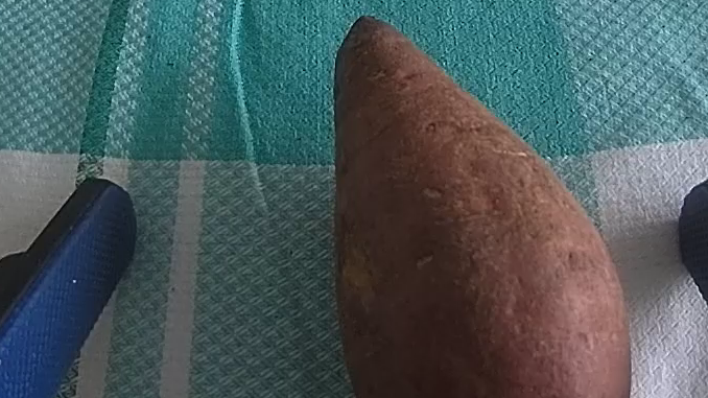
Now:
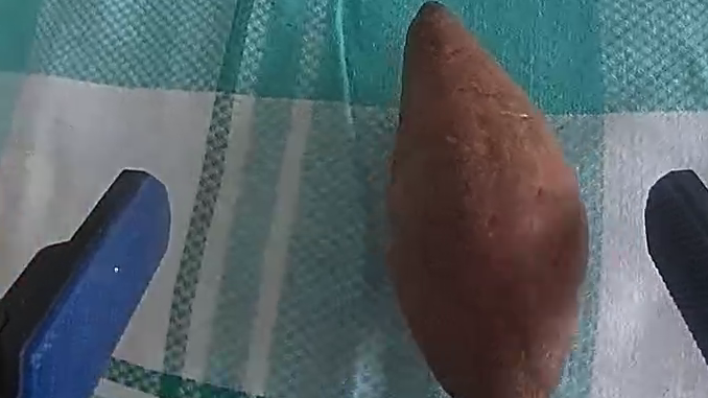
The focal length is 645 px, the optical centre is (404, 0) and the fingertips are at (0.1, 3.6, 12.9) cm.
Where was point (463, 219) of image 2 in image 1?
[474, 304]
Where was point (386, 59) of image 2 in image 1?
[300, 102]
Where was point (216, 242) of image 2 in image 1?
[94, 357]
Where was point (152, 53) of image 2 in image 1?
out of view
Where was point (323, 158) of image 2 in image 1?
[225, 237]
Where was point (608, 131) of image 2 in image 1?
[599, 174]
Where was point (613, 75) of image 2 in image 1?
[592, 105]
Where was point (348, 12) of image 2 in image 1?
[245, 45]
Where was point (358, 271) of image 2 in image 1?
[293, 386]
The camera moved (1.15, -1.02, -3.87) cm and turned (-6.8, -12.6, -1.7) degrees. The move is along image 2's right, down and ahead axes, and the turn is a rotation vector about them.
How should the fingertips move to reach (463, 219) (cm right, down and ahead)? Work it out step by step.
Match in image 1: (474, 304)
Lens distortion: large, but it has little effect on this depth
Without the rotation = (474, 304) rotated by (6.8, 12.6, 1.7) degrees = (608, 230)
Disparity in x = 608 - 463 = 145 px
Pixels from centre = 608 - 404 = 204 px
Depth = (focal length · move right - pixels from centre · move ahead) / disparity = (645 · 1.15 - 204 · (-3.87)) / 145 = (741.75 - (-789.48)) / 145 = 1531.23 / 145 = 10.6 cm
Right of the camera ≈ 1.0 cm
Down from the camera ≈ 3.8 cm
From the fingertips = (right, down, depth) - fingertips = (1.0, 3.8, 10.6) - (0.1, 3.6, 12.9) = (0.9, 0.2, -2.3) cm
Is that point where the fingertips would close? yes
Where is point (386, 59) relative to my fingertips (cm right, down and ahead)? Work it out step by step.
Match in image 1: (300, 102)
Lens distortion: small
Without the rotation = (300, 102) rotated by (6.8, 12.6, 1.7) degrees = (442, 23)
Disparity in x = 442 - 386 = 56 px
Pixels from centre = 442 - 404 = 38 px
Depth = (focal length · move right - pixels from centre · move ahead) / disparity = (645 · 1.15 - 38 · (-3.87)) / 56 = (741.75 - (-147.06)) / 56 = 888.81 / 56 = 15.9 cm
Right of the camera = (x - centre x) · depth / focal length = (386 - 404) · 15.9 / 645 = -0.4 cm
Down from the camera = (y - centre y) · depth / focal length = (59 - 0) · 15.9 / 645 = 1.5 cm
From the fingertips = (right, down, depth) - fingertips = (-0.4, 1.5, 15.9) - (0.1, 3.6, 12.9) = (-0.5, -2.1, 3.0) cm
Is that point where the fingertips would close? no
